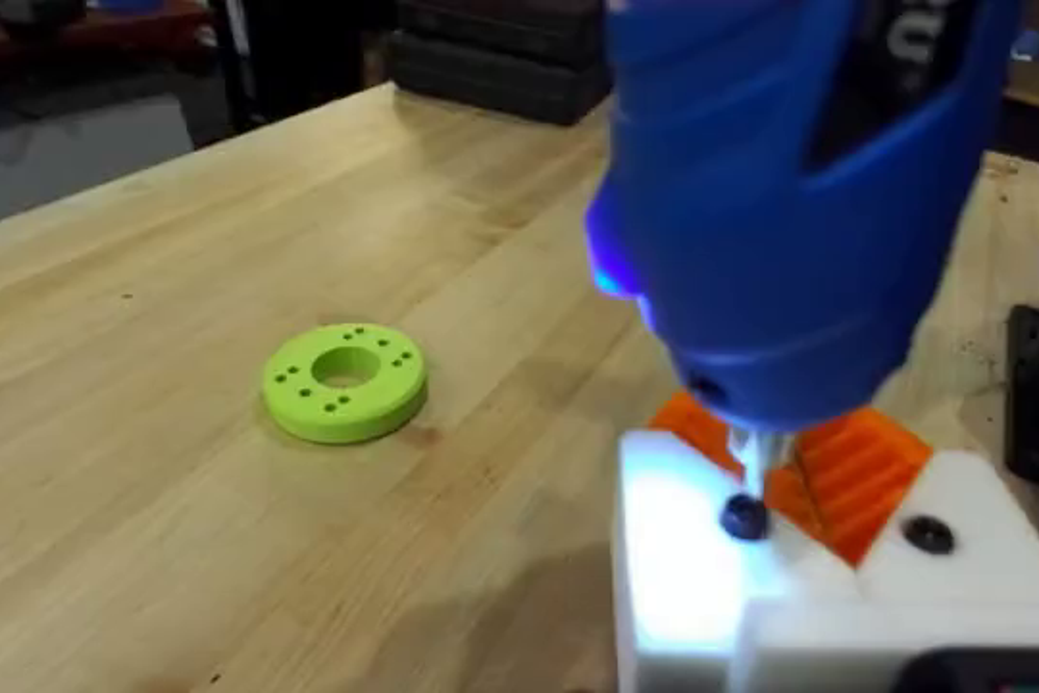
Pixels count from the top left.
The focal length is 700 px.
Teleop here, how wide is the green disc so I can set the jaws? Use a full sentence. -> The green disc is approximately 87 mm in width.
I want to know how far the green disc is from the camera. Use a full sentence. -> The range from the camera to the green disc is 415 mm.
